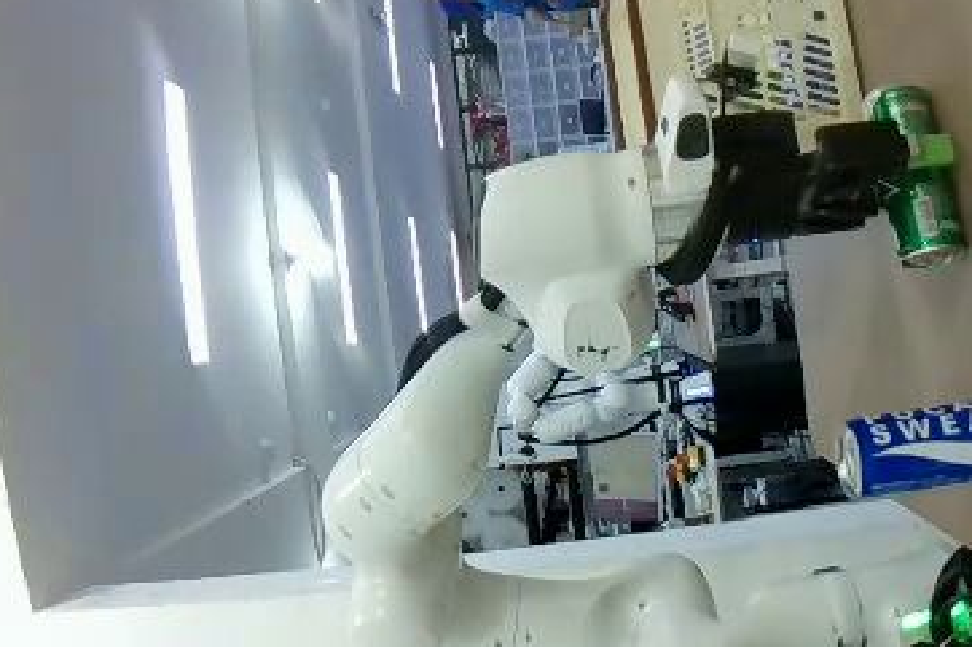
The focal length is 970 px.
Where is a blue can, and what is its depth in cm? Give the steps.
Position in the image: (911, 449)
Endpoints: (933, 408), (946, 485)
Apparent size = sqrt((946 - 933)^2 + (485 - 408)^2) = 78 px
Actual size: about 4.8 cm
Depth = focal length * actual size / apparent size = 970 * 4.8 / 78 = 59.7 cm
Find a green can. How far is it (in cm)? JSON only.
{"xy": [925, 213], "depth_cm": 63.5}
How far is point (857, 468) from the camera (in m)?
0.569
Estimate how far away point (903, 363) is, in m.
0.805
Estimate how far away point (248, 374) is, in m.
3.943
